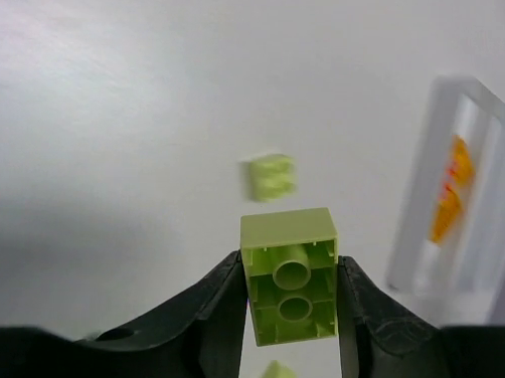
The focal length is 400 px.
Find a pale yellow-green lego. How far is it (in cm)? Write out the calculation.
Location: (271, 170)
Edge pixels: (270, 155), (273, 198)
Span in the image = sqrt((273 - 270)^2 + (198 - 155)^2) = 43 px
Physical span: about 3.4 cm
Distance from the camera = focal length * physical span / span in the image = 400 * 3.4 / 43 = 31.6 cm
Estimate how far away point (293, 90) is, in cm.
32.8
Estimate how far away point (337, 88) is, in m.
0.361
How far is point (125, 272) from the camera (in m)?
0.266
